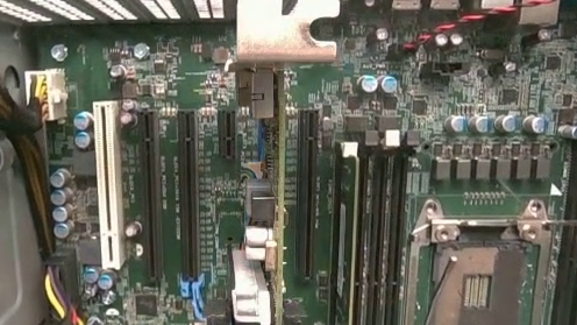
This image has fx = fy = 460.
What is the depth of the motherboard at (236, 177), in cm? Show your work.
True span ≈ 27.1 cm
Endpoints: (52, 175), (568, 182)
Apparent span = √((568 − 52)² + (182 − 175)²) = 516 px
Depth = focal length × true span / apparent span = 460 × 27.1 / 516 = 24.2 cm
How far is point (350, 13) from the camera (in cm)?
22.6
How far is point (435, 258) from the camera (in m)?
0.245
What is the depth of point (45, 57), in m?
0.232
